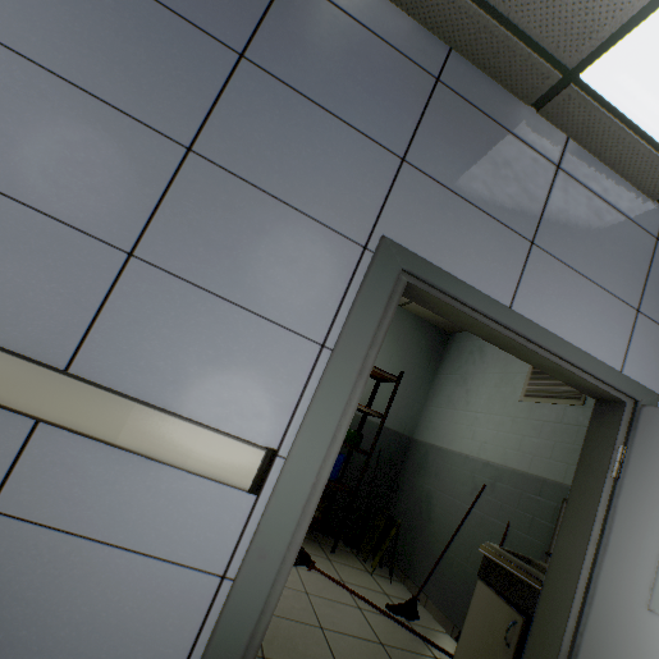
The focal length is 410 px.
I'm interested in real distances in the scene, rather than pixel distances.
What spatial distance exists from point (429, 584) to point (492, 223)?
3.80 meters

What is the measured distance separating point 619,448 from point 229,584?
2.07m

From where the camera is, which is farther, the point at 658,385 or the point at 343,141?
the point at 658,385

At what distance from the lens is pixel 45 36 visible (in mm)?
1634

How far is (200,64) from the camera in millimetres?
1772

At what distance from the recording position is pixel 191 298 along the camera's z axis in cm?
165

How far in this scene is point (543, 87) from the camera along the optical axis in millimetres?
2083

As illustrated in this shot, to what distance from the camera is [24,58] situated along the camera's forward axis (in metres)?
1.61

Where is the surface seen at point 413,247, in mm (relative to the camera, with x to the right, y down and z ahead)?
(404, -383, 1935)

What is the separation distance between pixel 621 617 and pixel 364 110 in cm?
264

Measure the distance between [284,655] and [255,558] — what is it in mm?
1274

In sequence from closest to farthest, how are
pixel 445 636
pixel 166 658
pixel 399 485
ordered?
pixel 166 658
pixel 445 636
pixel 399 485

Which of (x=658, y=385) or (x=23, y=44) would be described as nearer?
(x=23, y=44)

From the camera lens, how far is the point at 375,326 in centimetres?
181

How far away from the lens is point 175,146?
1.71m

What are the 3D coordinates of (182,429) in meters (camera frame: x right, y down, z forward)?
(-0.54, 0.37, 1.53)

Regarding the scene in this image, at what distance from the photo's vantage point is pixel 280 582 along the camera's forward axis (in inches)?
62.9

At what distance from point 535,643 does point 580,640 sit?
248 millimetres

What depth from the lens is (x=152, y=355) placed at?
1.59m

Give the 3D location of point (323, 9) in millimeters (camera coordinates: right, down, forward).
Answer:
(-21, -1454, 1950)

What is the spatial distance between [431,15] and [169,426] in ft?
7.25

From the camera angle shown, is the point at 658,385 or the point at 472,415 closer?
the point at 658,385

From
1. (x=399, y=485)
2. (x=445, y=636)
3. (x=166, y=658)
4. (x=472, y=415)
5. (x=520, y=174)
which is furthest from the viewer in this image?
(x=399, y=485)
